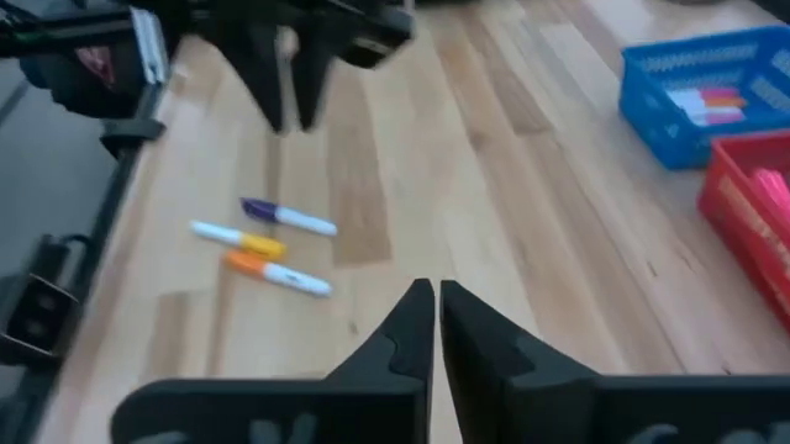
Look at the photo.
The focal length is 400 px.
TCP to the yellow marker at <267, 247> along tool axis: 18.2cm.
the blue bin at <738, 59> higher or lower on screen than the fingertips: Higher.
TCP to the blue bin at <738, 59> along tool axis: 30.6cm.
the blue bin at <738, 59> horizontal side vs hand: Right.
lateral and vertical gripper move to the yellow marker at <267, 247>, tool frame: Left by 10.9cm; down by 6.8cm.
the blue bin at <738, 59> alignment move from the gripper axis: Right by 30.9cm; up by 6.9cm.
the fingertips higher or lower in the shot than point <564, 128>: Lower.
